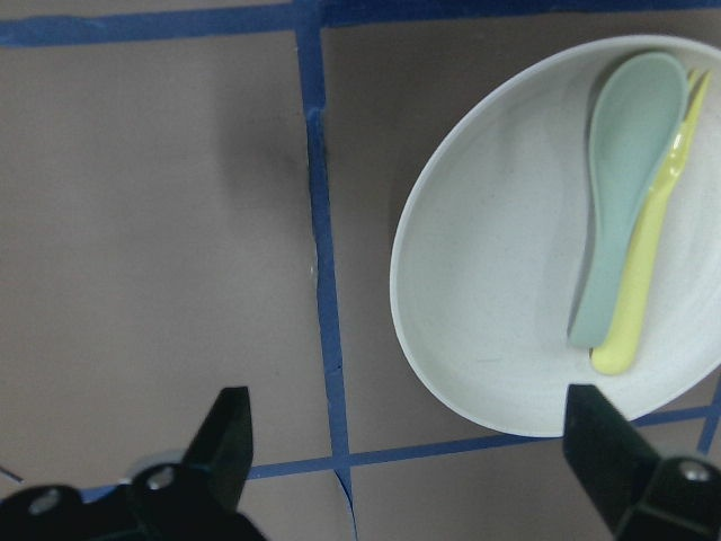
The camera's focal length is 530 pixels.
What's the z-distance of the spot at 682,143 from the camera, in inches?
around 9.2 inches
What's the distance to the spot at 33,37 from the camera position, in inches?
around 7.8 inches
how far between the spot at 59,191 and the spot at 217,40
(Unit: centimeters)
around 9.3 centimeters
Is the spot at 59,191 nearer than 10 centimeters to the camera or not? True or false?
false
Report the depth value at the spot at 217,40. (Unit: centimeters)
around 20.6 centimeters
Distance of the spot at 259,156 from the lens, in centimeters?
around 22.7 centimeters
